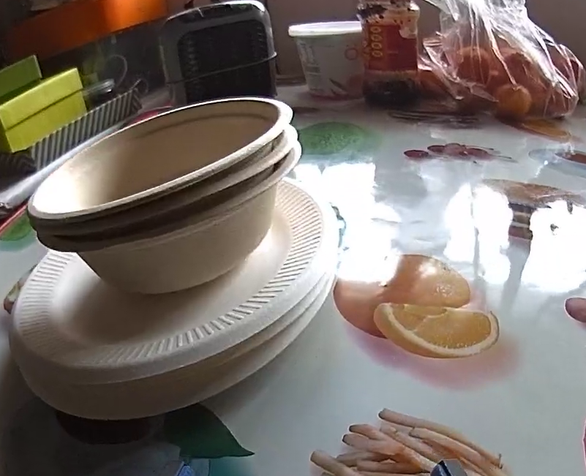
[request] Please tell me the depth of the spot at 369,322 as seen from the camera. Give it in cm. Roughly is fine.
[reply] 19 cm
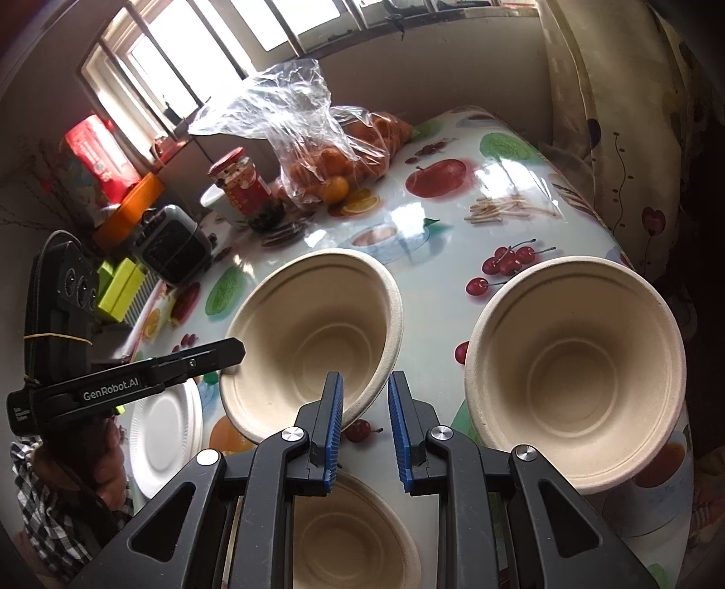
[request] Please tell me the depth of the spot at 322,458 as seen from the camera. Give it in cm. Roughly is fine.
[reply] 7 cm
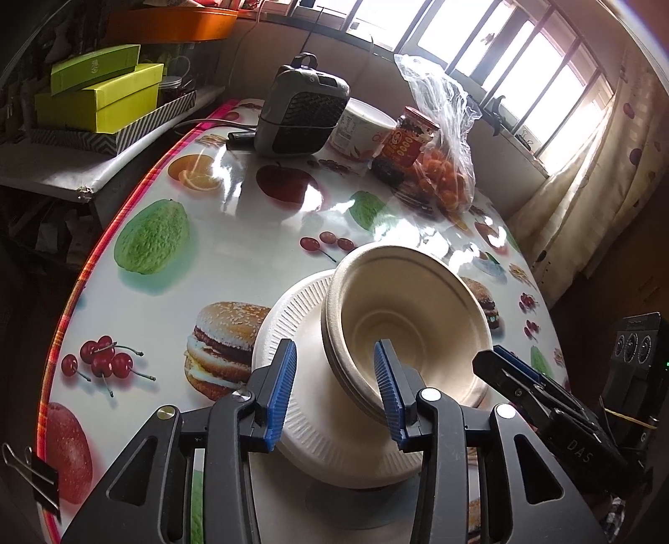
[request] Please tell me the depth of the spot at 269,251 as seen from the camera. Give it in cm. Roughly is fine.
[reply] 24 cm
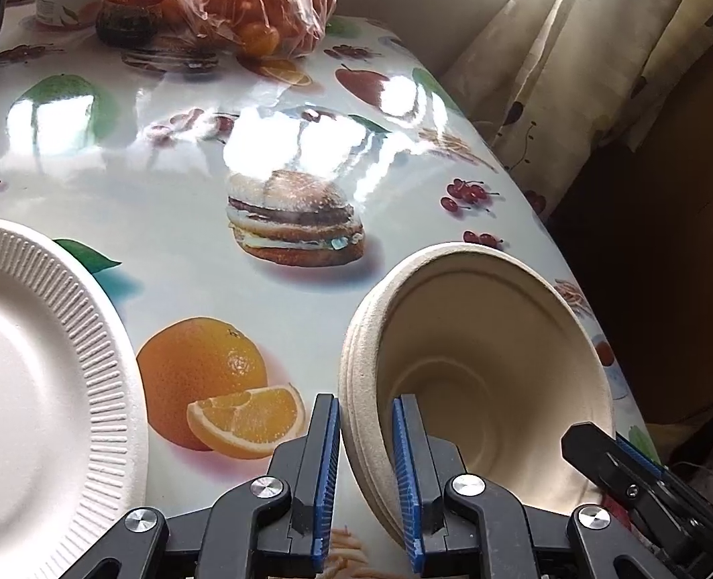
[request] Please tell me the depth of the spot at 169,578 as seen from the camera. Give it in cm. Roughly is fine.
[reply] 6 cm
